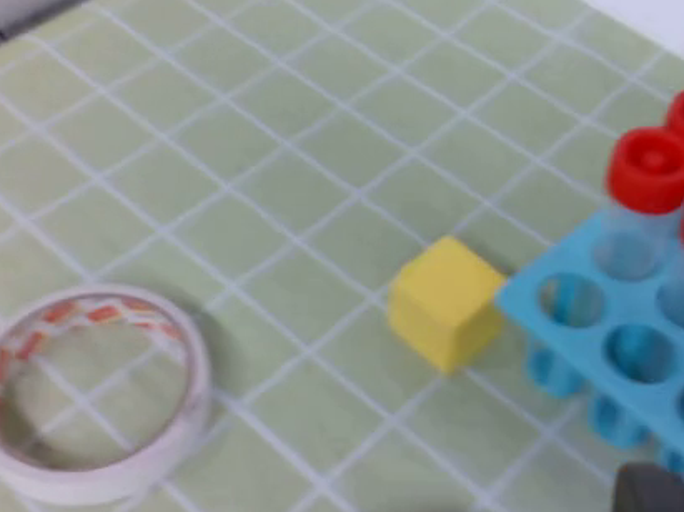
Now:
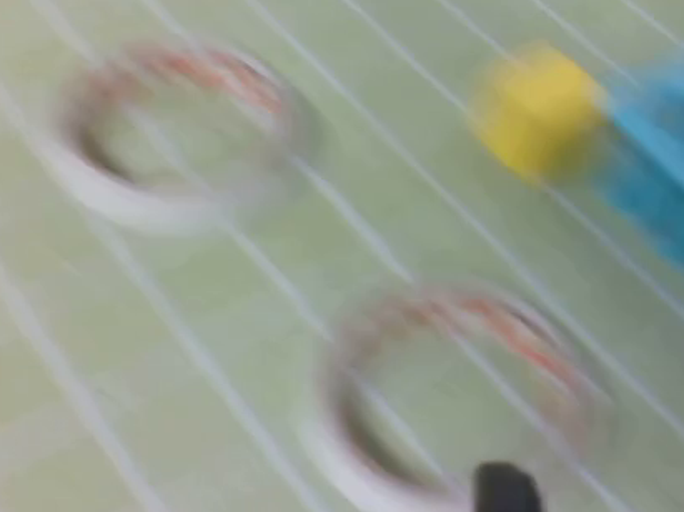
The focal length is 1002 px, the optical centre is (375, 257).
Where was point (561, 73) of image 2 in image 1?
[457, 262]
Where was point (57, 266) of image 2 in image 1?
out of view
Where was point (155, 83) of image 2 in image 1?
[62, 334]
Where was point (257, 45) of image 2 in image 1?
[159, 265]
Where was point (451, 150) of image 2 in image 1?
[365, 346]
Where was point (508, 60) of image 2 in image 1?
[409, 232]
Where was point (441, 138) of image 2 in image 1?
[354, 334]
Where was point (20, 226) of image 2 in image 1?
out of view
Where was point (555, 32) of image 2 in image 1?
[450, 191]
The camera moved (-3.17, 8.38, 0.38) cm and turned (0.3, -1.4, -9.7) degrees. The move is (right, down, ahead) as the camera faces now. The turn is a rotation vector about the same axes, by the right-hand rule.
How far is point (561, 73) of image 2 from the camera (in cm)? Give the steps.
Match in image 1: (457, 262)
Lens distortion: small
Without the rotation = (457, 262) rotated by (-0.3, 1.4, 9.7) degrees = (479, 283)
Parallax in y = 283 - 73 = 210 px
Pixels from centre = 283 - 257 = 26 px
Depth = (focal length × move down - pixels from centre × move ahead) / parallax = (1002 × 8.38 - 26 × 0.38) / 210 = (8396.76 - 9.88) / 210 = 8386.88 / 210 = 39.9 cm
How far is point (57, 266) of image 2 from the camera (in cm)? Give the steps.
Match in image 1: out of view, so can't triangulate
Depth by eye ≈ 35.9 cm
